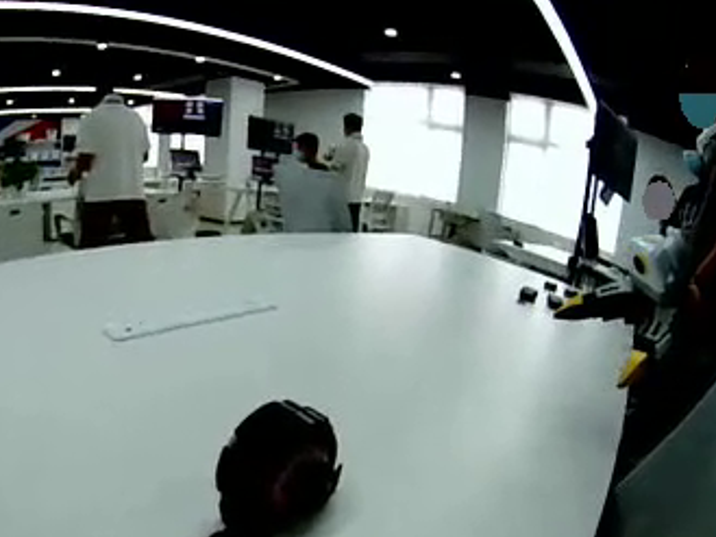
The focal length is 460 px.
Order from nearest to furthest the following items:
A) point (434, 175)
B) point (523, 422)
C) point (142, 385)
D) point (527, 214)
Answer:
point (142, 385) → point (523, 422) → point (527, 214) → point (434, 175)

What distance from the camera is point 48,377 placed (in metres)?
0.405

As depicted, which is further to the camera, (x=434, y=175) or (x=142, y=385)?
(x=434, y=175)

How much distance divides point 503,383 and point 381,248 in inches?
39.36

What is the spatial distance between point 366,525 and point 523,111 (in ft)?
19.831

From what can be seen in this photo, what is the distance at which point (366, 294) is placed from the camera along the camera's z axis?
3.134 feet

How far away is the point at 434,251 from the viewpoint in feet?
6.017

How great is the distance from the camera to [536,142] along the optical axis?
540.9cm

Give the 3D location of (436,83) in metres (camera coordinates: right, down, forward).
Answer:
(1.223, -2.595, 6.091)

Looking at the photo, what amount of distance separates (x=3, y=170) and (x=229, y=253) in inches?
117.24

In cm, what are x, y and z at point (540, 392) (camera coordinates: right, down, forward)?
(27.9, 16.2, 63.4)

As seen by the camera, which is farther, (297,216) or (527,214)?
(527,214)

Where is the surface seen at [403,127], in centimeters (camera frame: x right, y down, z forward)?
(75.2, -206.1, 654.4)

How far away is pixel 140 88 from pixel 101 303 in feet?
22.749

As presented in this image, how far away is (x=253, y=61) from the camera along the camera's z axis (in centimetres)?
603.4

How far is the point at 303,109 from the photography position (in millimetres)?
7337

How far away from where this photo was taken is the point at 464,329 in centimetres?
85.2

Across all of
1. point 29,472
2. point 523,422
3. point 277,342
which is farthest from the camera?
point 277,342

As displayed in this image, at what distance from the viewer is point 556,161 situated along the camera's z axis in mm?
5258

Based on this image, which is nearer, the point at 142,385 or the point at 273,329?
the point at 142,385

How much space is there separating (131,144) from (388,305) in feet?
8.192

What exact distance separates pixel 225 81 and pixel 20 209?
4.699 m

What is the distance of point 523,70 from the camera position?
5196 mm
